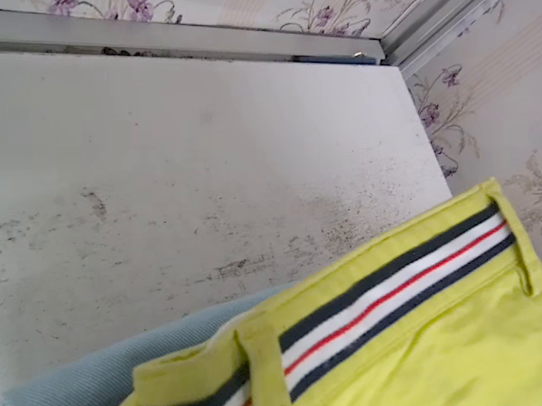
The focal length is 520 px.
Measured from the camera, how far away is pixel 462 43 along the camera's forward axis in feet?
1.843

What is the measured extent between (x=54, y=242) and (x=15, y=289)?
0.032 m

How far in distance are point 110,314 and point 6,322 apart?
2.03 inches

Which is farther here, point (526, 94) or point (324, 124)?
point (526, 94)

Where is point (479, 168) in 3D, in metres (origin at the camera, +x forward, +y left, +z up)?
(0.572, -0.233, 0.034)

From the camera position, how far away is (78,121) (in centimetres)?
33.1

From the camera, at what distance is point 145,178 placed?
0.340 meters

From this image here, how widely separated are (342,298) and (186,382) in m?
0.065

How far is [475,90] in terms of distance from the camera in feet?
1.847

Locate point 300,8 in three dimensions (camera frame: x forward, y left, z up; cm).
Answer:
(48.6, -2.8, 16.2)

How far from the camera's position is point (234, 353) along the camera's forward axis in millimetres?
128

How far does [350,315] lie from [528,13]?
1.482 feet

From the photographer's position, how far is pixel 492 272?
22.0cm

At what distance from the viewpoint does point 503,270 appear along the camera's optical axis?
0.224 meters

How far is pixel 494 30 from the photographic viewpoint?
53.4cm

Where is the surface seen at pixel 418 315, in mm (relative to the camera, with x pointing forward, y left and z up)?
(192, -56, -41)

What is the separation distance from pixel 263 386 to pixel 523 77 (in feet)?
1.624

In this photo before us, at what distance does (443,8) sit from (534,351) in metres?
0.410

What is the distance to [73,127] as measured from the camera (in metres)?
0.327
